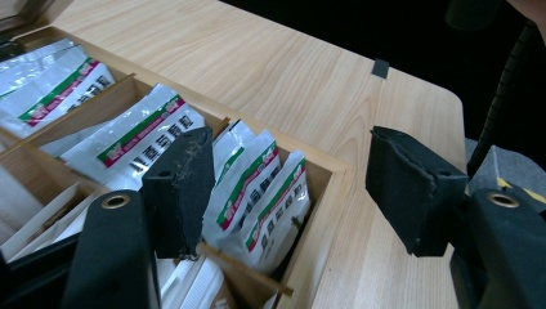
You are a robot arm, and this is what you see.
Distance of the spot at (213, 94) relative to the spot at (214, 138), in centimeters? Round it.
Just about 15 cm.
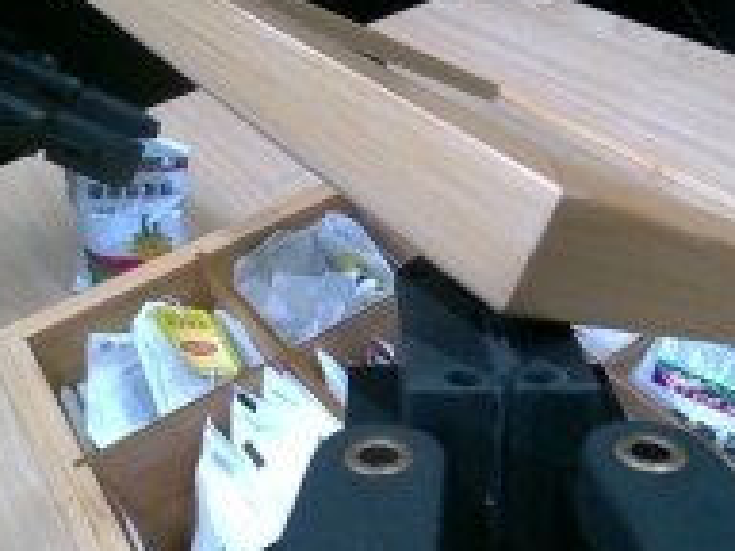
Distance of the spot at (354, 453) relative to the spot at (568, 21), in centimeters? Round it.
Just about 60 cm.
